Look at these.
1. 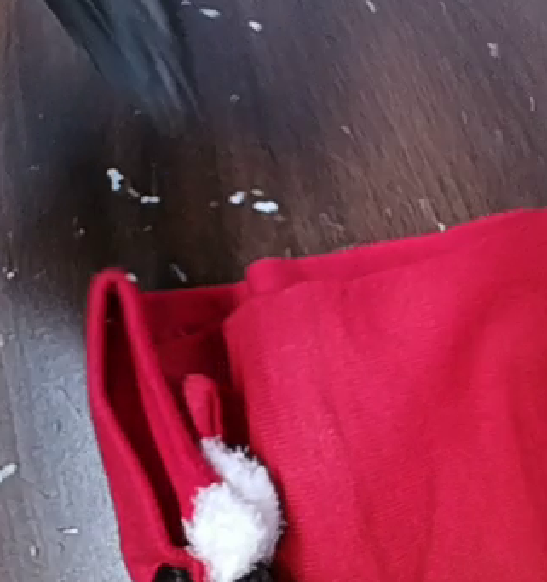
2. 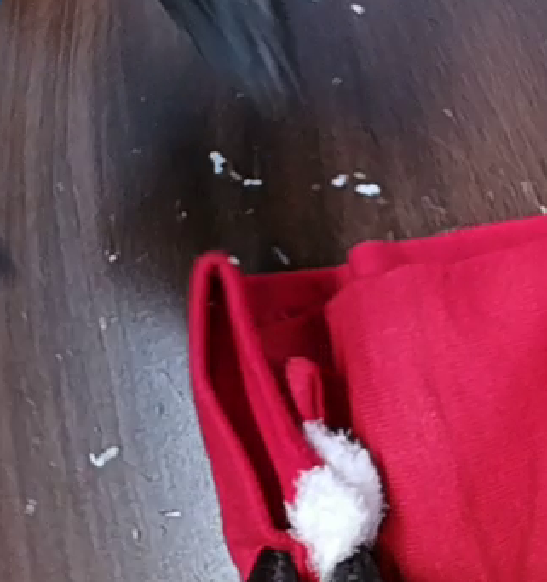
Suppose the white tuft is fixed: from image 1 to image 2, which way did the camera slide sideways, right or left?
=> left
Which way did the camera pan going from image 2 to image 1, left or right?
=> right
